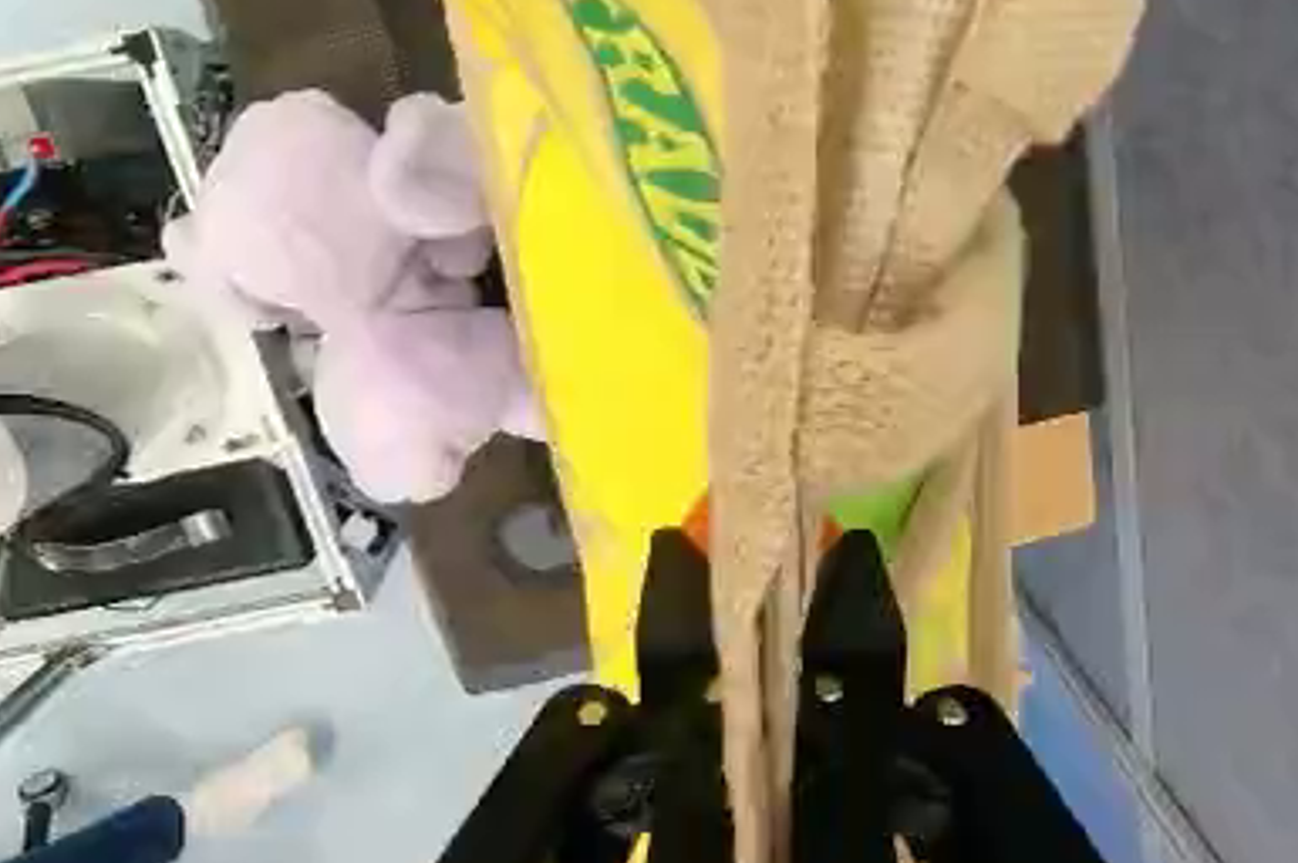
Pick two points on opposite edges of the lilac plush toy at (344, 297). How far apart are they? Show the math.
Physical size: about 25.9 cm
Endpoints: (294, 92), (394, 502)
Size in the image = sqrt((394 - 294)^2 + (502 - 92)^2) = 422 px
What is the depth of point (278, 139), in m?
0.44
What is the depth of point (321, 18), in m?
0.56
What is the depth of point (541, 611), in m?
0.71
